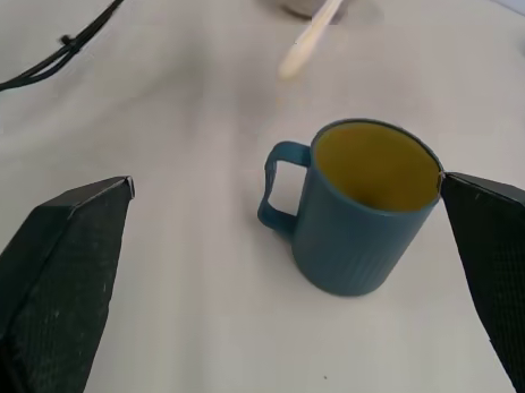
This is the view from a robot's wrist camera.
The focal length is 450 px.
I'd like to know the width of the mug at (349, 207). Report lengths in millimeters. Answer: 95 mm
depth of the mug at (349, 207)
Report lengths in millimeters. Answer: 233 mm
